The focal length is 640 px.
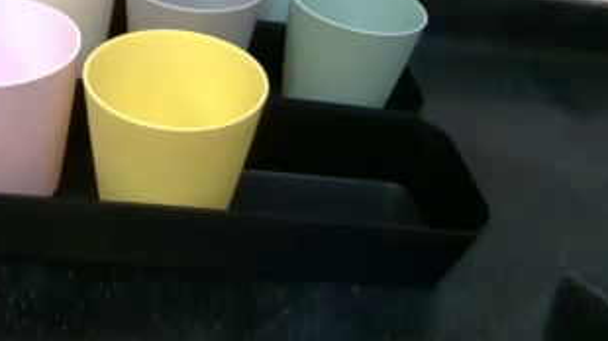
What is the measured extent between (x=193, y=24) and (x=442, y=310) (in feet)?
0.615

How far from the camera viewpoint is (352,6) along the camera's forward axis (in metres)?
0.407

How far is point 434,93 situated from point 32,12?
0.992 ft

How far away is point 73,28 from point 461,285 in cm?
22.3

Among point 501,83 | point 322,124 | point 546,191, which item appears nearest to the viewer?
point 322,124

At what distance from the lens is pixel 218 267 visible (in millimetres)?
297

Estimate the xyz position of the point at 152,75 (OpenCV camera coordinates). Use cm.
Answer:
(-7.5, -4.7, 30.3)

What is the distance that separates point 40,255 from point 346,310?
0.140m

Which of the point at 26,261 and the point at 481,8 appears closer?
the point at 26,261

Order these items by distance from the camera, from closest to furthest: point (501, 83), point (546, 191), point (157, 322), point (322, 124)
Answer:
1. point (157, 322)
2. point (322, 124)
3. point (546, 191)
4. point (501, 83)

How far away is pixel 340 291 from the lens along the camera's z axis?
1.016ft

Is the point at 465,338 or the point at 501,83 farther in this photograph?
the point at 501,83

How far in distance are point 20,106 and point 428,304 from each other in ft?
0.671

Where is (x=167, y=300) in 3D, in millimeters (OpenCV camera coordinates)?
(-61, 57, 281)

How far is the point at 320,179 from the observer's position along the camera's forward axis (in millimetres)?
370

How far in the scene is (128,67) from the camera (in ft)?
0.961

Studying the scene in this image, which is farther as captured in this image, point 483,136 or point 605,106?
point 605,106

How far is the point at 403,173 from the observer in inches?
14.73

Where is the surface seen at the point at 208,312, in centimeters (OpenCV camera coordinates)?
(-4.2, 6.1, 28.1)

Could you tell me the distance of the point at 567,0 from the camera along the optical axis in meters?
0.548

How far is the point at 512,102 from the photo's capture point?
503 millimetres

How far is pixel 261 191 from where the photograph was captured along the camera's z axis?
0.351 metres

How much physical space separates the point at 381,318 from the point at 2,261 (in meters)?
0.172
